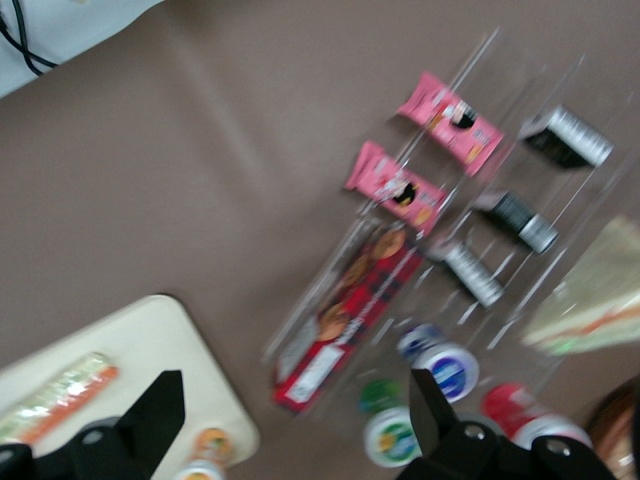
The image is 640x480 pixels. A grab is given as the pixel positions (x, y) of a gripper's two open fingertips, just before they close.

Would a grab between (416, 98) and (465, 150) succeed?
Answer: No

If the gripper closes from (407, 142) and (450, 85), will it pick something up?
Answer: Yes

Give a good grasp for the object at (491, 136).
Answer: [[417, 151], [473, 106]]

